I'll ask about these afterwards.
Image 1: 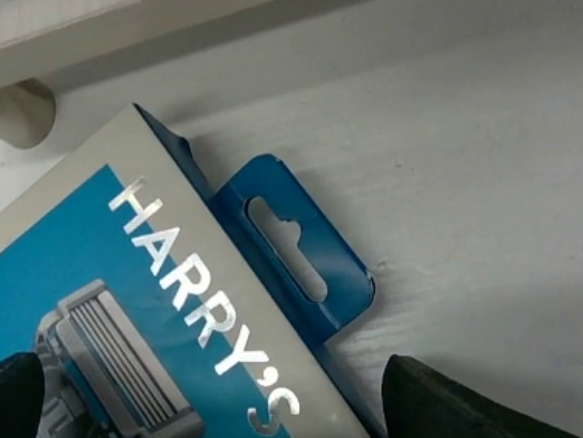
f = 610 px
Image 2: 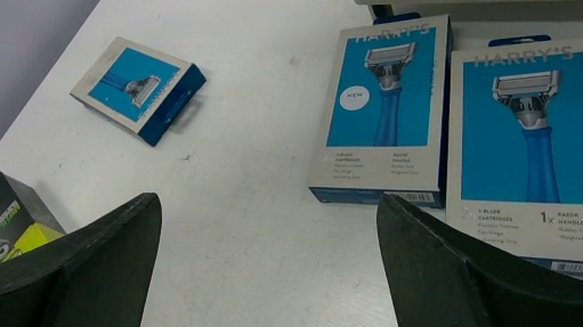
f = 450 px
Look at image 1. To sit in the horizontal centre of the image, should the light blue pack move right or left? right
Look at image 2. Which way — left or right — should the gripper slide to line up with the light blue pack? right
